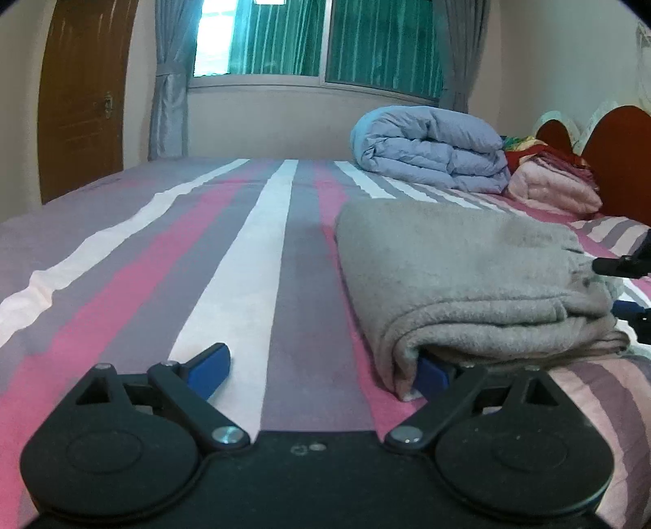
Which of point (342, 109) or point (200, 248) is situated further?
point (342, 109)

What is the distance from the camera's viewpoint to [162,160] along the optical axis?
3.398 feet

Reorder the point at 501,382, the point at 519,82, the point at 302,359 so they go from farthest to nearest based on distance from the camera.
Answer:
the point at 519,82
the point at 302,359
the point at 501,382

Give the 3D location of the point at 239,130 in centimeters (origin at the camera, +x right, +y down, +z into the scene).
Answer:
(-46.5, -85.8, 155.3)

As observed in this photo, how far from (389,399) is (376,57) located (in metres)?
2.027

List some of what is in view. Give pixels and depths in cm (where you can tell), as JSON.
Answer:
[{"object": "grey fleece pants", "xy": [468, 277]}, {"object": "folded blue duvet", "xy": [431, 147], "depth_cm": 87.1}, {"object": "striped bedsheet", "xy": [252, 252], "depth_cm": 28.5}]

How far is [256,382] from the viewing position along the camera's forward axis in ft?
0.456

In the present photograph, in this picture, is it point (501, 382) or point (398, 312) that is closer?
point (501, 382)

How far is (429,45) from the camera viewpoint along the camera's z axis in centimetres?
148.3

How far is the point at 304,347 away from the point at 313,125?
67.03 inches

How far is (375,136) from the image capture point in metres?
0.859

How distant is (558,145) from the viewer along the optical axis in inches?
42.78

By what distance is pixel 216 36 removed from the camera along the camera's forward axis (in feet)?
4.407

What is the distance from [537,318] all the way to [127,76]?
215.2cm

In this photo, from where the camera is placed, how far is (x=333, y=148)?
1.664 meters

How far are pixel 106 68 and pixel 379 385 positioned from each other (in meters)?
2.213

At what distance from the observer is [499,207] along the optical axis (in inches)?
26.96

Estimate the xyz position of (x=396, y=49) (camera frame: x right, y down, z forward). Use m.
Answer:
(0.489, -1.475, 1.496)
